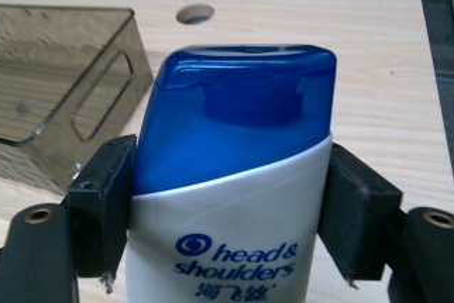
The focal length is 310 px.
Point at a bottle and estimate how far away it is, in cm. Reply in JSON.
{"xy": [233, 155], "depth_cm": 7.3}
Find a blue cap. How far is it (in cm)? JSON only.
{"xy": [240, 112], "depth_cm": 7.2}
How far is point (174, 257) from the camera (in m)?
0.08
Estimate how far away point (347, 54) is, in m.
0.30
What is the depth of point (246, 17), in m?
0.37
